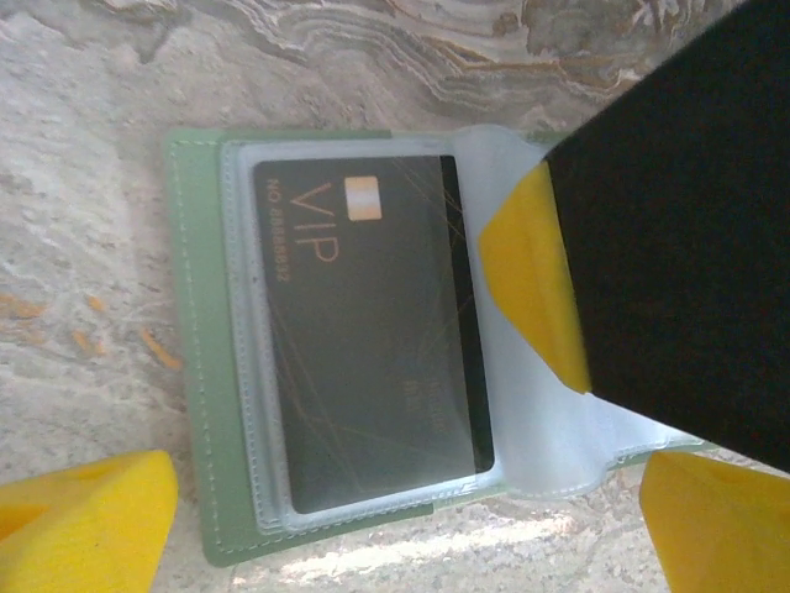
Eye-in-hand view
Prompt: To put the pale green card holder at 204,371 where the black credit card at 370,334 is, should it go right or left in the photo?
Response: right

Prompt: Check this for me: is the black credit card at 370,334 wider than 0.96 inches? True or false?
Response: true

